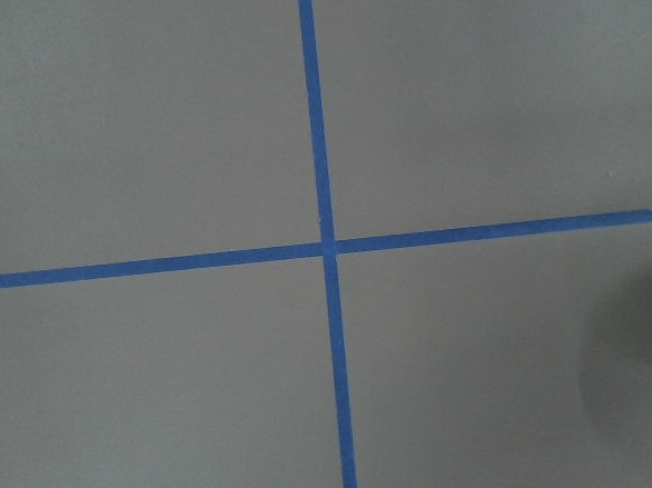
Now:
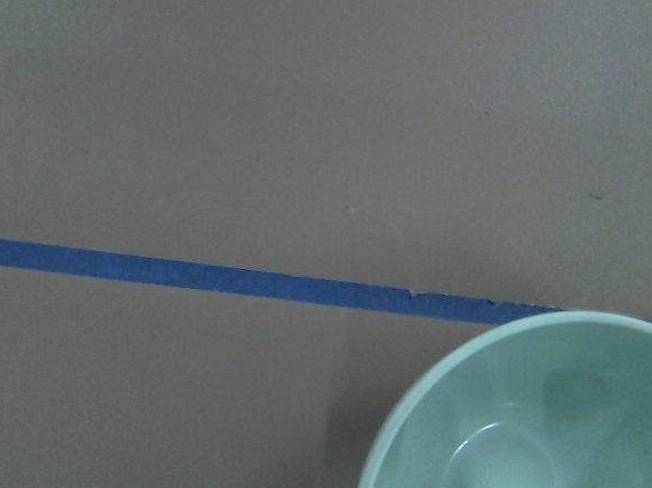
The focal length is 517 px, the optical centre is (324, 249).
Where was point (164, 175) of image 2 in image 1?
[499, 177]
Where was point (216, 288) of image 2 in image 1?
[541, 230]
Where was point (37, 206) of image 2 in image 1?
[440, 209]
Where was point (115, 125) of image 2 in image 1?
[467, 157]
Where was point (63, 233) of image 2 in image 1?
[457, 220]
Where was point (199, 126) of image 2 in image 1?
[510, 147]
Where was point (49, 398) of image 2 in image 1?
[473, 301]
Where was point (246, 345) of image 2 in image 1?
[563, 255]
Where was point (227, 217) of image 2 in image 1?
[537, 192]
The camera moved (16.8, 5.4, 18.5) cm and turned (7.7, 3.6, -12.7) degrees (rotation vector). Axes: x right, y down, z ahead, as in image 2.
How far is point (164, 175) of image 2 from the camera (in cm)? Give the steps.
Match in image 1: (499, 177)
Lens distortion: small
Without the rotation = (499, 177) rotated by (-7.7, -3.6, 12.7) degrees = (467, 283)
Shift in x = 467 - 164 = 303 px
Pixels from centre = 467 - 324 = 143 px
Depth = (focal length * move right - pixels from centre * move ahead) / shift = (517 * 16.8 - 143 * 18.5) / 303 = (8685.6 - 2645.5) / 303 = 6040.1 / 303 = 19.9 cm
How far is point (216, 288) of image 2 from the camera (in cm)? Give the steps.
Match in image 1: (541, 230)
Lens distortion: small
Without the rotation = (541, 230) rotated by (-7.7, -3.6, 12.7) degrees = (497, 343)
Shift in x = 497 - 216 = 281 px
Pixels from centre = 497 - 324 = 173 px
Depth = (focal length * move right - pixels from centre * move ahead) / shift = (517 * 16.8 - 173 * 18.5) / 281 = (8685.6 - 3200.5) / 281 = 5485.1 / 281 = 19.5 cm
